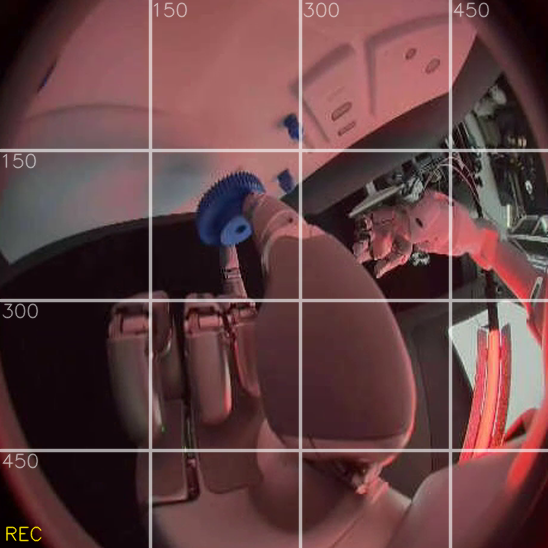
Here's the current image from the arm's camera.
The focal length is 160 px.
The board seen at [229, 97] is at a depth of 0.082 m.
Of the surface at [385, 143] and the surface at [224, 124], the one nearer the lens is the surface at [224, 124].
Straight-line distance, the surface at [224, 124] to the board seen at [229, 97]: 0.020 m.
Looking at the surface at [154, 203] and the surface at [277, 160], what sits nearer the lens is the surface at [154, 203].
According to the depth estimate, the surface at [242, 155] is 0.144 m from the camera.
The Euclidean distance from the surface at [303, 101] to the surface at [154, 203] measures 0.155 m.
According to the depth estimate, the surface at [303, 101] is 0.105 m from the camera.
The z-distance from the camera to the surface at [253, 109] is 0.100 m.
